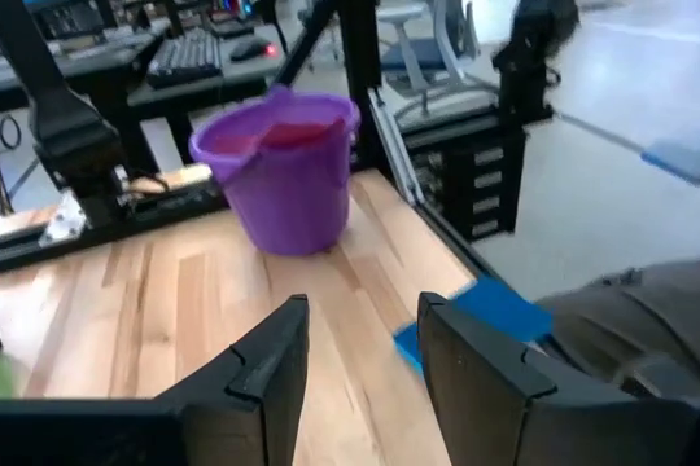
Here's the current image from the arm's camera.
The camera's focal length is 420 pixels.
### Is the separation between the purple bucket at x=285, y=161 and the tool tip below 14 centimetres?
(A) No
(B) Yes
(A)

